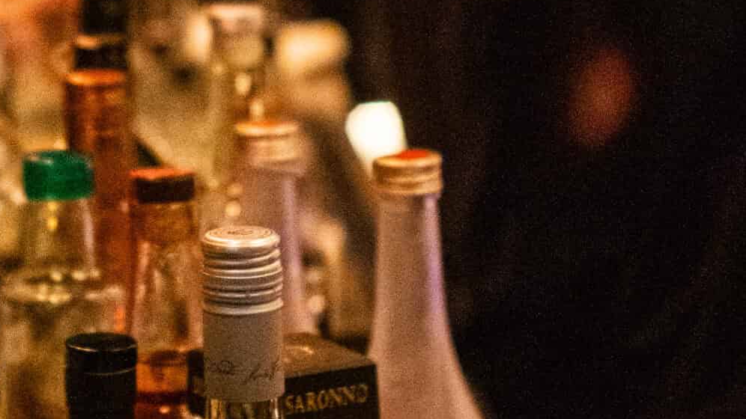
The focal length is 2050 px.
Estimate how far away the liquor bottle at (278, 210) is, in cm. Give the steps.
Opposite edges: (276, 120), (287, 333)
Physical span ≈ 12.8 cm
Span in the image = sqrt((287 - 276)^2 + (333 - 120)^2) = 213 px
Distance = focal length * physical span / span in the image = 2050 * 12.8 / 213 = 123.2 cm
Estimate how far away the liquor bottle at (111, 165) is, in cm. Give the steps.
Opposite edges: (95, 69), (112, 283)
Physical span ≈ 13.7 cm
Span in the image = sqrt((112 - 95)^2 + (283 - 69)^2) = 215 px
Distance = focal length * physical span / span in the image = 2050 * 13.7 / 215 = 130.6 cm
